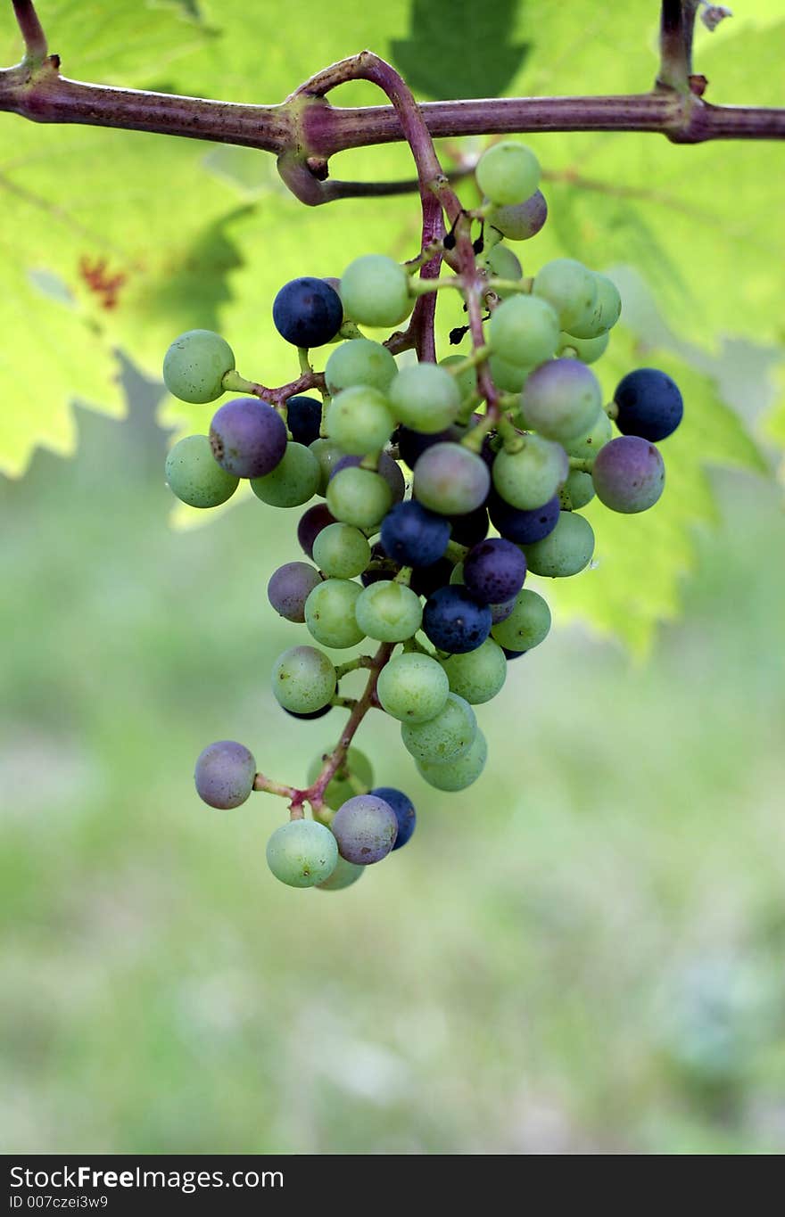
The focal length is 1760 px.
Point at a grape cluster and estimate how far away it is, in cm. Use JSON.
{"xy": [419, 506], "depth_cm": 28.2}
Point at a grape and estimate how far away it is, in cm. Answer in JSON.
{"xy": [561, 399], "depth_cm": 27.3}
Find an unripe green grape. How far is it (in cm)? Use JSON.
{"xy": [197, 365], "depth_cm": 31.0}
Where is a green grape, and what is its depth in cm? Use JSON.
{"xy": [567, 291], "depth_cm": 28.8}
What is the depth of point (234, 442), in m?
0.295
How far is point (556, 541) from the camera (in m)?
0.304
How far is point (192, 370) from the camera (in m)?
0.310
